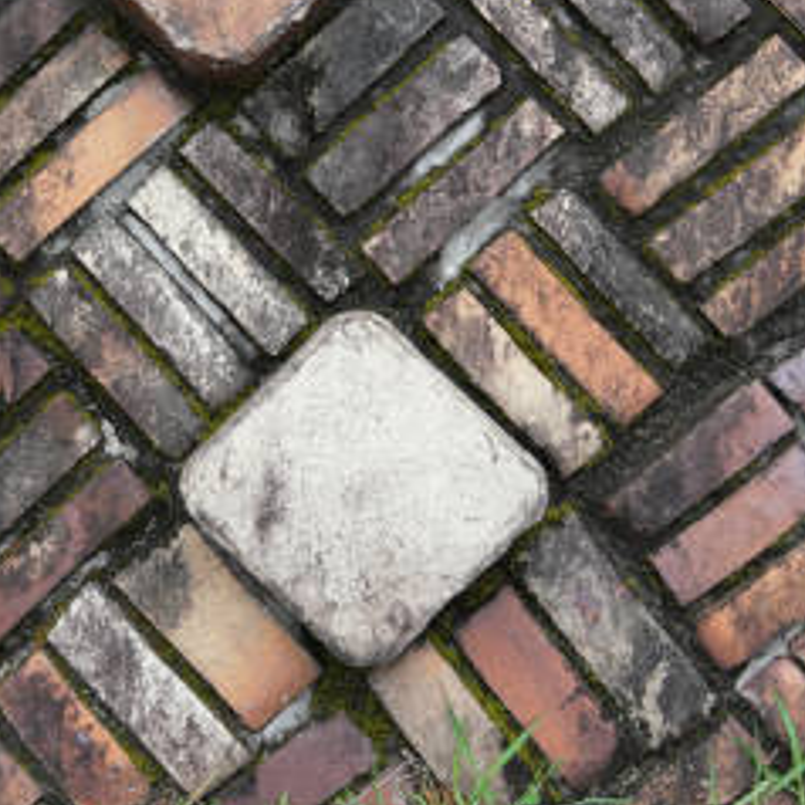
Estimate the actual length of the orange brick at pixel <566, 326>.
0.21 meters
What's the camera depth reading for the orange brick at pixel <566, 326>?
1.35 meters
